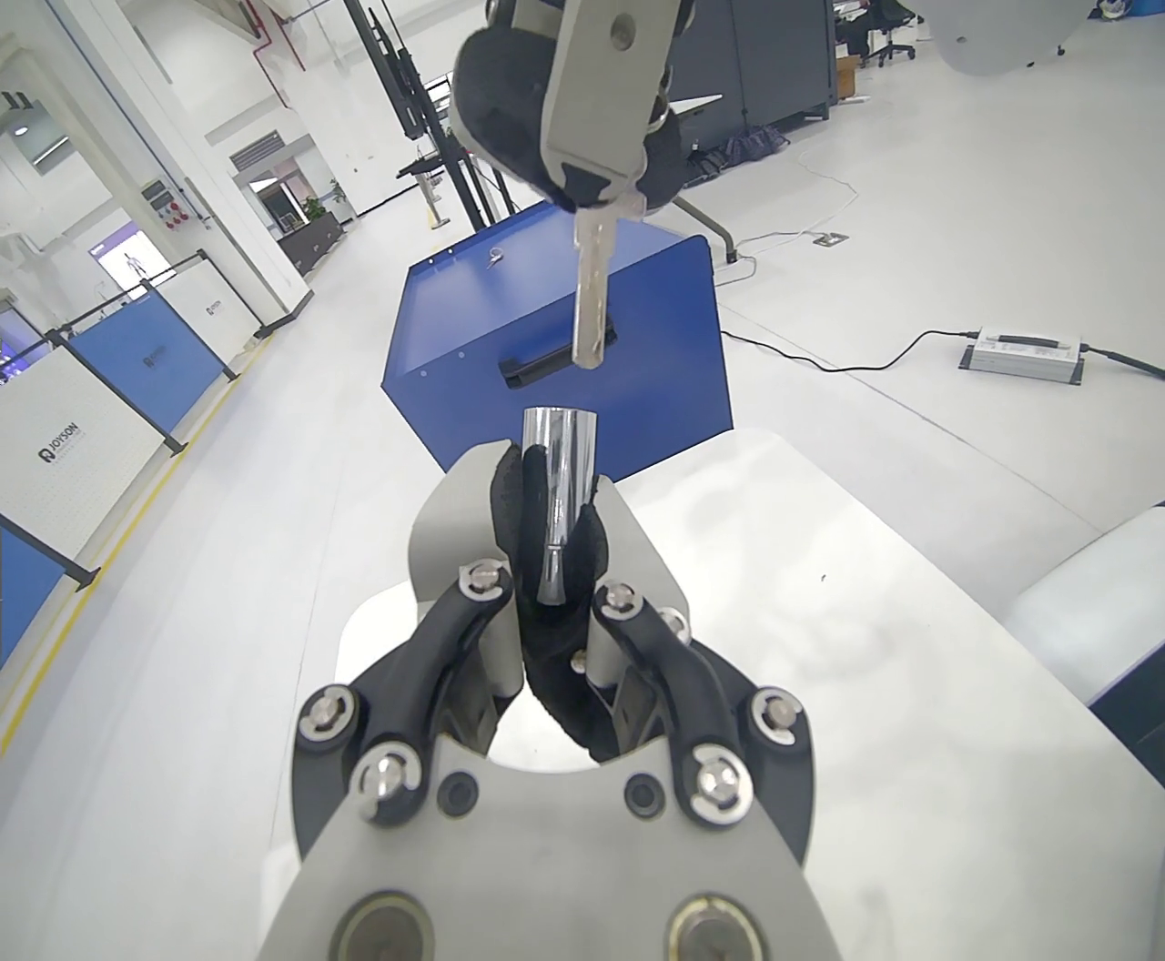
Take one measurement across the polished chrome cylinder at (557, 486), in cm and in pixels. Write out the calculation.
True size ~ 5.0 cm
Edges: (552, 604), (561, 407)
Size in the image = sqrt((561 - 552)**2 + (604 - 407)**2) = 197 px
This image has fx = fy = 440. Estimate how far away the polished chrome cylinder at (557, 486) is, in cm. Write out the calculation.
Distance from the camera = focal length * true size / size in the image = 440 * 5.0 / 197 = 11.2 cm
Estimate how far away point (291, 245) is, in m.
6.082
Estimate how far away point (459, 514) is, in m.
0.095
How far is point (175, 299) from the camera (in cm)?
407.7
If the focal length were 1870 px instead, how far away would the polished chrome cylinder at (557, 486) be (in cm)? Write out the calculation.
Distance from the camera = focal length * true size / size in the image = 1870 * 5.0 / 197 = 47.5 cm
